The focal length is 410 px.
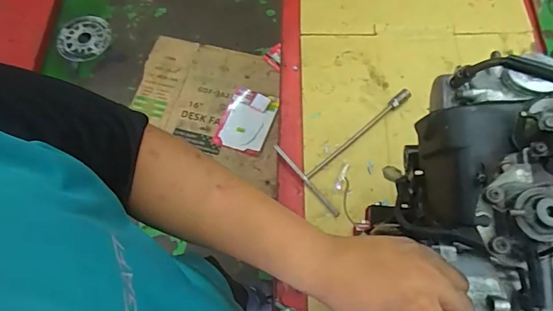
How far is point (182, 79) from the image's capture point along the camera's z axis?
180.2cm

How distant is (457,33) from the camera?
3.143 ft

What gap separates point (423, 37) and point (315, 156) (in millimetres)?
379

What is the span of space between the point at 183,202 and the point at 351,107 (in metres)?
0.58

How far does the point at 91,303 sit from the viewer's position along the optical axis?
0.22 m

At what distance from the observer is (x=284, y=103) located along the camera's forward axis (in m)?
0.89

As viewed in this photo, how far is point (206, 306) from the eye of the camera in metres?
0.34

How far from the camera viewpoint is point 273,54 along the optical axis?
1.78 m

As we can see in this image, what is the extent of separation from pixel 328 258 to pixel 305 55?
676 millimetres

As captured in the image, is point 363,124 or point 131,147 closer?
point 131,147

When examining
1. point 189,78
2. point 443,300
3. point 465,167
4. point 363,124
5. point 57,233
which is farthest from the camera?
point 189,78

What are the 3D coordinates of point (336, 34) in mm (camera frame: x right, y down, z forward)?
(143, -286, 972)

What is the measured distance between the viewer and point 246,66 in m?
1.85

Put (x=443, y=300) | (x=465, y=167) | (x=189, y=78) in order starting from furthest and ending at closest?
(x=189, y=78)
(x=465, y=167)
(x=443, y=300)

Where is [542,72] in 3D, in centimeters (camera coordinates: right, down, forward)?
(23.3, -7.3, 36.1)

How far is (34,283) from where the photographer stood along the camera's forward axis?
0.20m

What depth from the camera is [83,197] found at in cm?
26.7

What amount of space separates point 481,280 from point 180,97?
1561 millimetres

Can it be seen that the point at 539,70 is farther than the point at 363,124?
No

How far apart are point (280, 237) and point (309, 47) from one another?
684mm

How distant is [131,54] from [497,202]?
70.22 inches

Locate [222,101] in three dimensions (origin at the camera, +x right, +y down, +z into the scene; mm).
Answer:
(-226, -225, 1714)

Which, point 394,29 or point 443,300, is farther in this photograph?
point 394,29
